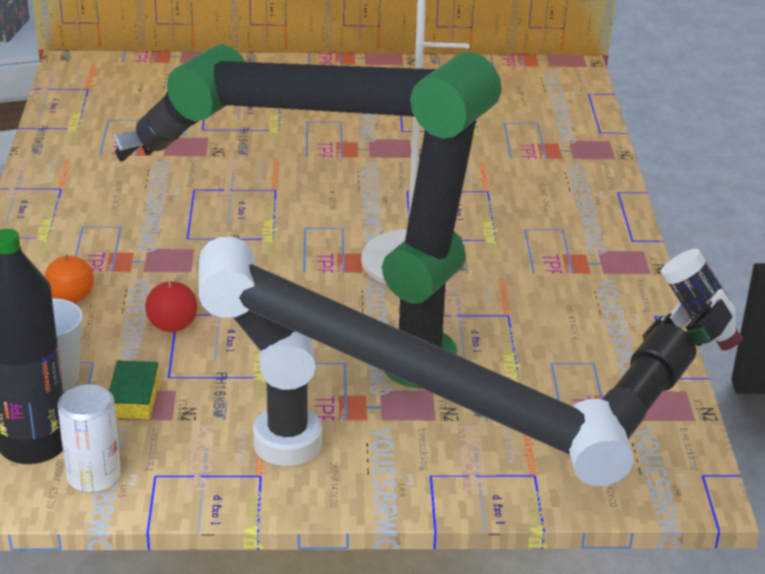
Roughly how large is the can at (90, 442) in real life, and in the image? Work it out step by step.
Actual size ≈ 13.3 cm
Opposite edges: (83, 384), (96, 491)
Apparent size = √((96 - 83)² + (491 - 384)²) = 108 px
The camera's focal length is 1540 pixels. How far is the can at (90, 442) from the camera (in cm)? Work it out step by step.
Distance from the camera = focal length × actual size / apparent size = 1540 × 13.3 / 108 = 189.6 cm
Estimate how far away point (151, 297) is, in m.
2.126
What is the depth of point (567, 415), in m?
1.703
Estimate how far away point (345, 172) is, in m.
2.527
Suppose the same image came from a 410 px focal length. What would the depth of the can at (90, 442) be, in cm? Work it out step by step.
Distance from the camera = focal length × actual size / apparent size = 410 × 13.3 / 108 = 50.5 cm
